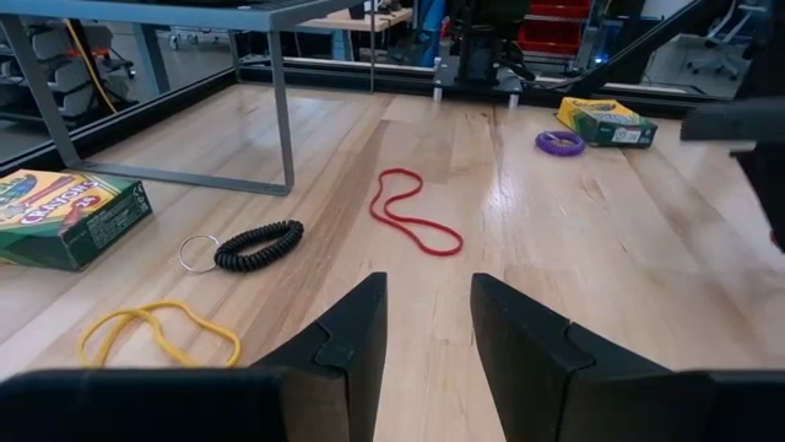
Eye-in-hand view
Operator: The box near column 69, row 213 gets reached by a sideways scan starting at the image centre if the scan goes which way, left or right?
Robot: left
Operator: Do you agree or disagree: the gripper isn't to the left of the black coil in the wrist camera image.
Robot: agree
